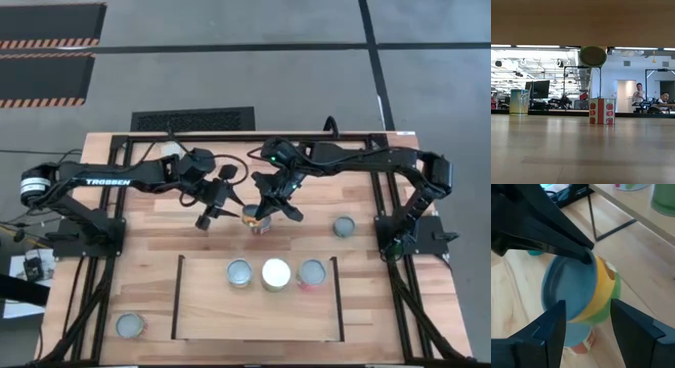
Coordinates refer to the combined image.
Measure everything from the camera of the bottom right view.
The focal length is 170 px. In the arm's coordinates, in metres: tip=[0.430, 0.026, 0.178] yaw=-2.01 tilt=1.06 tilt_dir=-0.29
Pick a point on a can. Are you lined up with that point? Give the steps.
Can: at (578, 288)
Spot straight below the gripper: (591, 317)
Offset right in the picture ~ -0.010 m
Offset up in the picture ~ 0.028 m
Picture right, in the arm's axes = (cos(yaw), sin(yaw)) = (cos(-2.01), sin(-2.01)) = (-0.425, -0.905)
Picture up, in the arm's axes = (-sin(yaw), cos(yaw)) = (0.905, -0.425)
Move = offset right * picture right + offset up * picture up = -0.010 * (-0.425, -0.905) + 0.028 * (0.905, -0.425) = (0.030, -0.003) m
Target = tip + move = (0.430, 0.026) + (0.030, -0.003) = (0.460, 0.023) m
Distance to move = sqrt(0.030**2 + (-0.003)**2) = 0.030 m
Lined up (within 0.02 m)? 0.030 >= 0.02, so no
